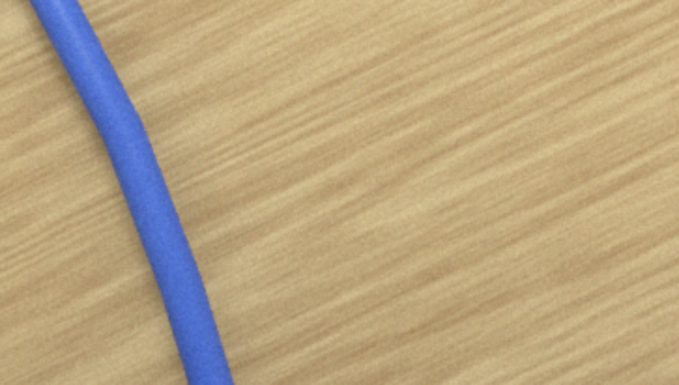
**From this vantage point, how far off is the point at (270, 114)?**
15.7 centimeters

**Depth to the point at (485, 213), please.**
15.8 centimeters

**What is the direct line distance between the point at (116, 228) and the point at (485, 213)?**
5.8 centimeters

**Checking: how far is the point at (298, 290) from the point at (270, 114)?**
2.8 centimeters

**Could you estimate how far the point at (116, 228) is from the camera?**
15.7 centimeters

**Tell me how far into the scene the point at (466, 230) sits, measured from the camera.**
15.8 centimeters

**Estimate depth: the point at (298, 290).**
15.8 centimeters

